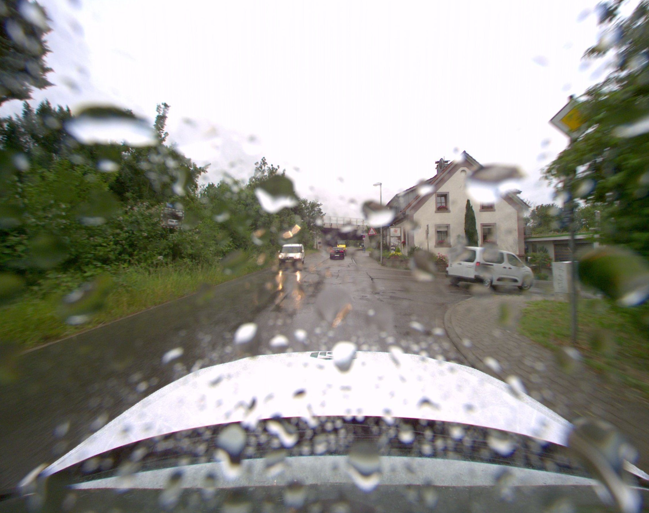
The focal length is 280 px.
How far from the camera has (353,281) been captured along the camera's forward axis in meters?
11.8

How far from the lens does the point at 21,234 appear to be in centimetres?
576

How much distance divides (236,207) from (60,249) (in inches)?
777

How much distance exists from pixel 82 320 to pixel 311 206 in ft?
236

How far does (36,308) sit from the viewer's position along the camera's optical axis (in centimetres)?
526

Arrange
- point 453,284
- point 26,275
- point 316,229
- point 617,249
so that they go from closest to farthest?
point 617,249 < point 26,275 < point 453,284 < point 316,229

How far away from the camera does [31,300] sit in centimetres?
532

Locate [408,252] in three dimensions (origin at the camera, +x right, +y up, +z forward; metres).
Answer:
(6.73, 0.37, 22.35)

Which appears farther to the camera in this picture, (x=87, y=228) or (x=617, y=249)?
(x=87, y=228)

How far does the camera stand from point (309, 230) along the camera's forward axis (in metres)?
72.4

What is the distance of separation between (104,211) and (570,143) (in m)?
12.6

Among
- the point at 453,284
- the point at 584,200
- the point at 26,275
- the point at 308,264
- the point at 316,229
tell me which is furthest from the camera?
the point at 316,229

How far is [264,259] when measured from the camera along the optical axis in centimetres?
2034

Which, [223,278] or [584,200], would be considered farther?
[223,278]

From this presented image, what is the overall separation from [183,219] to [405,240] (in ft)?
62.4

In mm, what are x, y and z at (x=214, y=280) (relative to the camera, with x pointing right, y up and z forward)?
(-4562, -950, 11871)

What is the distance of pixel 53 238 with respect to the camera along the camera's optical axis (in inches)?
291

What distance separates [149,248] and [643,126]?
1154 centimetres

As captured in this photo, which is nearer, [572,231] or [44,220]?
[572,231]

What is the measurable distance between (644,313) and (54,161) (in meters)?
11.1

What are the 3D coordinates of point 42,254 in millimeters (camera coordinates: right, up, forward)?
(-6003, 57, 6125)

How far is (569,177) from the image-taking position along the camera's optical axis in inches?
126

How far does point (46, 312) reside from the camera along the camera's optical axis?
5127mm
